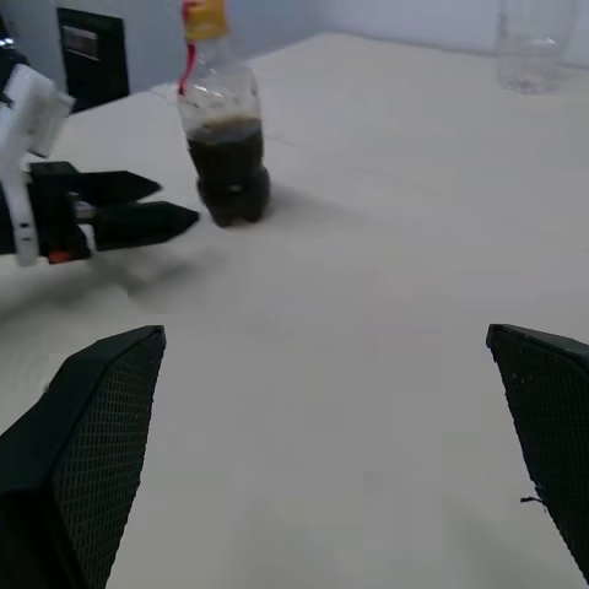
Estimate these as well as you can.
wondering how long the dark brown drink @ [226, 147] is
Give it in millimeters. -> 74 mm.
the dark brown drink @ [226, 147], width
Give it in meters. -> 0.049 m.
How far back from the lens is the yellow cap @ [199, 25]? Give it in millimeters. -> 310 mm.
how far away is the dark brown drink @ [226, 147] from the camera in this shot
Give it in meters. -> 0.343 m.
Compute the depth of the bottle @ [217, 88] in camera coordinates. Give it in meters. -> 0.327 m.
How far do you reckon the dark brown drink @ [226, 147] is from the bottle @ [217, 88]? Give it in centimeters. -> 3.9 cm.
